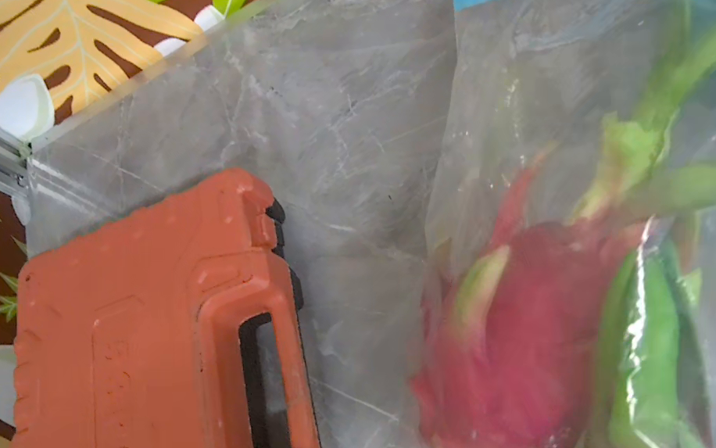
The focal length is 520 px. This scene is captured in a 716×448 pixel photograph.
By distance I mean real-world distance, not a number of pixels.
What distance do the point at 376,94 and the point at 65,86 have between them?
0.32 m

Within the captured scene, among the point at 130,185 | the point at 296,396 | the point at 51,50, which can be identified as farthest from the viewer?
the point at 51,50

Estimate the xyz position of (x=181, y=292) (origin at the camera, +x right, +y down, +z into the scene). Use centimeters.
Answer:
(-10.6, 4.1, 32.6)

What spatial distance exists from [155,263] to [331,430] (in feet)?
0.48

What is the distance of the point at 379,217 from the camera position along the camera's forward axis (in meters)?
0.36

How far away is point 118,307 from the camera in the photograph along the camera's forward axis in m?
0.34

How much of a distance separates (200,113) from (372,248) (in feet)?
0.66

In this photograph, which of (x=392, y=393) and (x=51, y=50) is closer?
(x=392, y=393)

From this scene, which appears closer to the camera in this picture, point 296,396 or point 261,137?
point 296,396

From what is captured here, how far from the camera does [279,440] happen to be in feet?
1.00

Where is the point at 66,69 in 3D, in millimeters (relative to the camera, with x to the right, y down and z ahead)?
(-262, -128, 515)

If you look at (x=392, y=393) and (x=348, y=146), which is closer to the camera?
(x=392, y=393)

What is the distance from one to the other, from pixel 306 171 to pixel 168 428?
0.19 m

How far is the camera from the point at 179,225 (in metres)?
0.35

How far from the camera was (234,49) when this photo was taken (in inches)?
18.49

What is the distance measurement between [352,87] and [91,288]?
0.22m

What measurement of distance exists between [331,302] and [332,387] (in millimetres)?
52

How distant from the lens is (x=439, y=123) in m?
0.37

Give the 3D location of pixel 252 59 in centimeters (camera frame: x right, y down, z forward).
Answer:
(-8.6, -12.4, 45.8)

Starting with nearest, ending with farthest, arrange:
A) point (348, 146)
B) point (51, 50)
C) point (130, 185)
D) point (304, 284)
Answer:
point (304, 284) → point (348, 146) → point (130, 185) → point (51, 50)

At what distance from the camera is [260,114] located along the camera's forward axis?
0.43 metres

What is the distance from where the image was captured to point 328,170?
1.279 feet

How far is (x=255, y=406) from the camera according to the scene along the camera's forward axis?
12.76 inches
